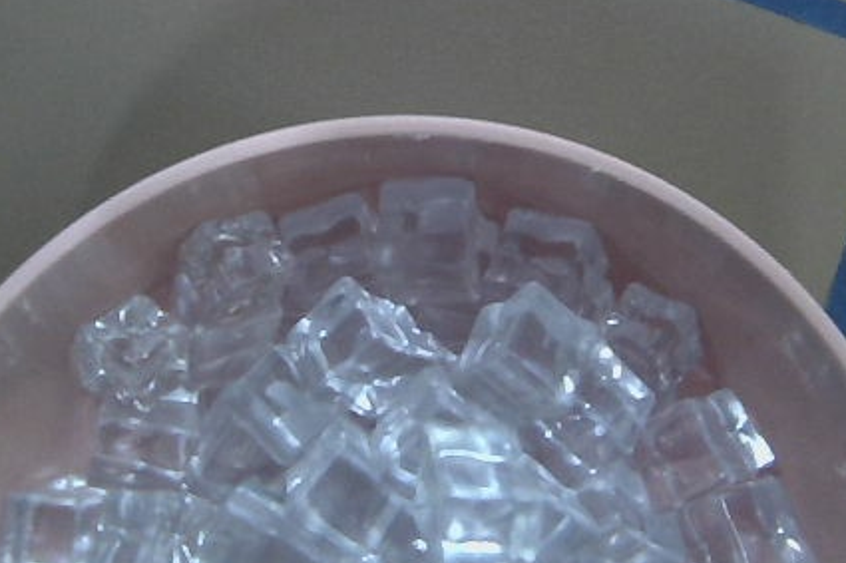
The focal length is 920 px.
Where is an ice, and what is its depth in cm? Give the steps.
Pixel: (130, 353)
Endpoints: (84, 383), (182, 326)
Apparent size = sqrt((182 - 84)^2 + (383 - 326)^2) = 113 px
Physical size ≈ 2.5 cm
Distance from the camera = focal length * physical size / apparent size = 920 * 2.5 / 113 = 20.4 cm
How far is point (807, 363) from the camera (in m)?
0.18
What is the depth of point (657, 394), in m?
0.22
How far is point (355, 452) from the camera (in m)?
0.21
